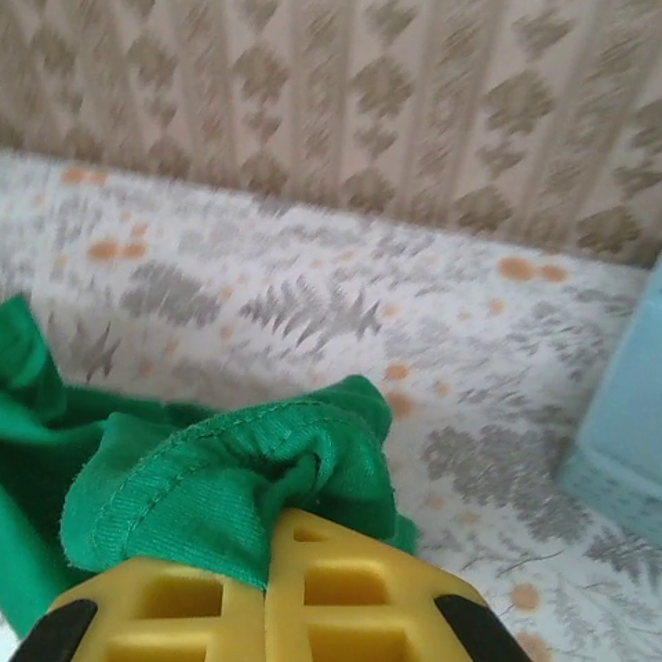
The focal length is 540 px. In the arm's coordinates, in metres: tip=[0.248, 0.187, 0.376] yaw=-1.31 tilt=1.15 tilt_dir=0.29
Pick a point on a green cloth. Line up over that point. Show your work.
Green cloth: at (217, 475)
Spot straight below the gripper: (263, 535)
Gap right in the picture: about -0.006 m
Gap up in the picture: about 0.003 m
Picture right, in the arm's axes = (cos(yaw), sin(yaw)) = (cos(-1.31), sin(-1.31)) = (0.258, -0.966)
Picture up, in the arm's axes = (-sin(yaw), cos(yaw)) = (0.966, 0.258)
Move = gap right * picture right + gap up * picture up = -0.006 * (0.258, -0.966) + 0.003 * (0.966, 0.258) = (0.001, 0.007) m
Goal = tip + move = (0.248, 0.187) + (0.001, 0.007) = (0.249, 0.194) m
Distance to move = sqrt(0.001^2 + 0.007^2) = 0.007 m
Lined up to begin with (within 0.02 m)? 0.007 < 0.02, so yes
